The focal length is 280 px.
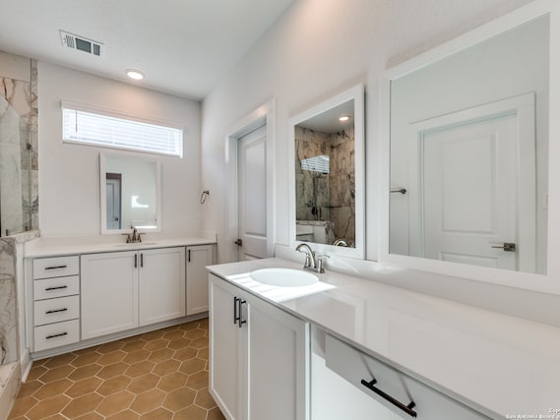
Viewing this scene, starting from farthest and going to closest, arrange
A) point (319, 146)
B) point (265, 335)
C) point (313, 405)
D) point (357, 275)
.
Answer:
1. point (319, 146)
2. point (357, 275)
3. point (265, 335)
4. point (313, 405)

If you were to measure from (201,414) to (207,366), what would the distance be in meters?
0.51

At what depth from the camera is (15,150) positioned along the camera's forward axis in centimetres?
234

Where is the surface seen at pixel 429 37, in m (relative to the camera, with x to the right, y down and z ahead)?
(0.65, -0.75, 1.23)

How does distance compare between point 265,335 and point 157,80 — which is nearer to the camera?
point 265,335

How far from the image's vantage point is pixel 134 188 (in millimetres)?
3122

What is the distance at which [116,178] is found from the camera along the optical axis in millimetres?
3016

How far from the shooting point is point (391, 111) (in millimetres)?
1367

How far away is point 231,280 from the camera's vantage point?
1.49 meters

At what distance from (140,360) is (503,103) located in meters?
2.83

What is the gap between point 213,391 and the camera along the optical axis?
169 centimetres

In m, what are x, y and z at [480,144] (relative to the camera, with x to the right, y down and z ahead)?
(0.78, -0.26, 1.11)

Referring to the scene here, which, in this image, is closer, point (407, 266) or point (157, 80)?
point (407, 266)

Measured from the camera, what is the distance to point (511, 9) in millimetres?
1004

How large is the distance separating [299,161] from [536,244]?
129cm

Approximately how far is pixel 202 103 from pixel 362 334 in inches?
135

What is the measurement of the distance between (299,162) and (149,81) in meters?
2.21

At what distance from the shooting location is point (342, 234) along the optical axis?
5.33 ft

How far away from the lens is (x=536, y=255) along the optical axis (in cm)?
97

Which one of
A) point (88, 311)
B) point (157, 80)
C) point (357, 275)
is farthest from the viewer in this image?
point (157, 80)

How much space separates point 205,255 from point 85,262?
110 centimetres

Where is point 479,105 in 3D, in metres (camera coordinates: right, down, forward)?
(0.78, -0.41, 1.11)

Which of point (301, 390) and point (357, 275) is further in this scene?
point (357, 275)
